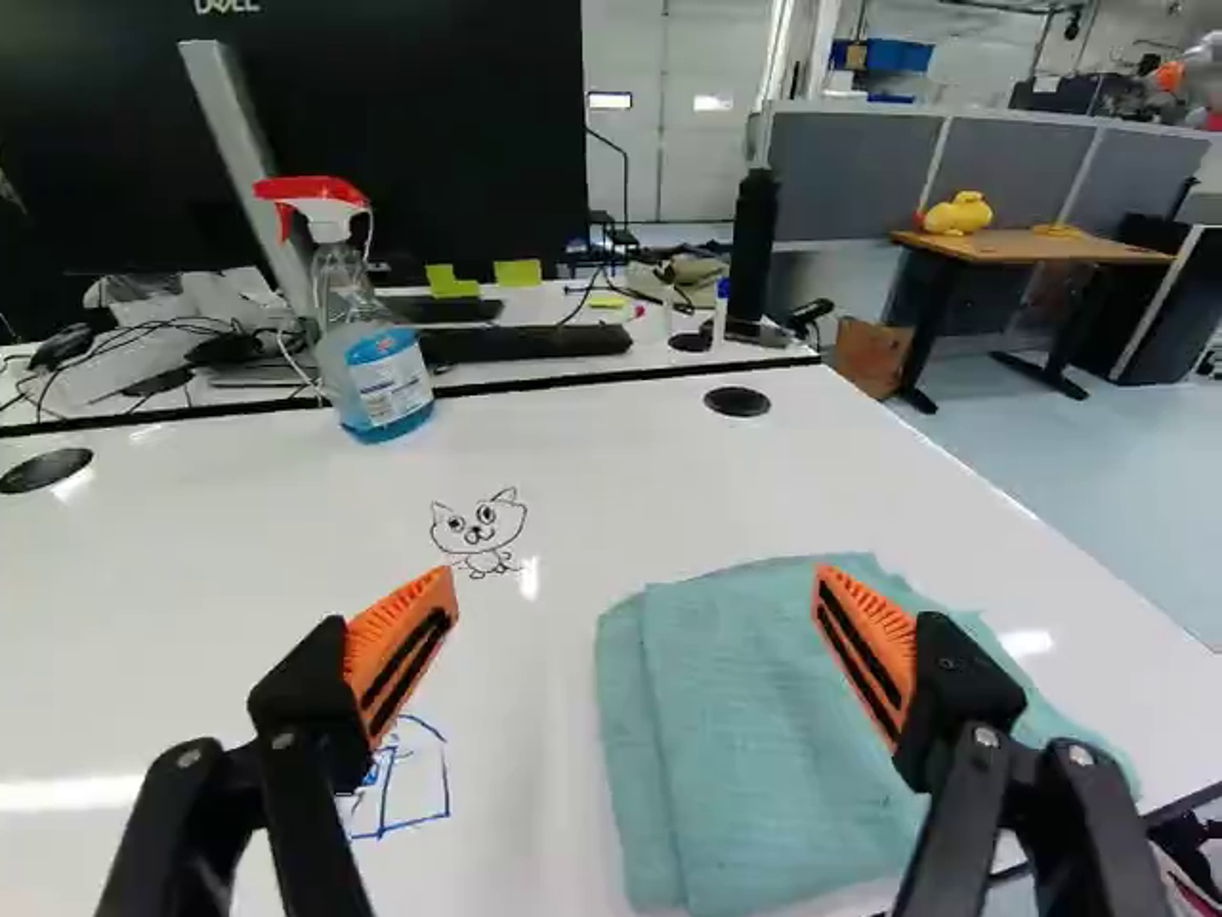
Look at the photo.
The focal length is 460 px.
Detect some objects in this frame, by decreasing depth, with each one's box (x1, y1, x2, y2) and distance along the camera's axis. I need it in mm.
gray cubicle partition: [930, 117, 1096, 229]; 2077 mm
gray cubicle partition: [768, 113, 943, 243]; 2004 mm
yellow rubber duck: [922, 191, 995, 237]; 1979 mm
wooden top desk: [892, 229, 1174, 264]; 1963 mm
yellow sticky note: [586, 292, 626, 309]; 1000 mm
black cylindrical bottle: [727, 168, 779, 323]; 765 mm
yellow sticky note: [495, 260, 542, 287]; 762 mm
yellow sticky note: [426, 264, 479, 298]; 732 mm
black computer mouse: [185, 332, 265, 367]; 669 mm
black computer monitor: [0, 0, 586, 273]; 578 mm
spray bottle: [254, 176, 433, 443]; 501 mm
teal cloth: [596, 554, 1107, 917]; 236 mm

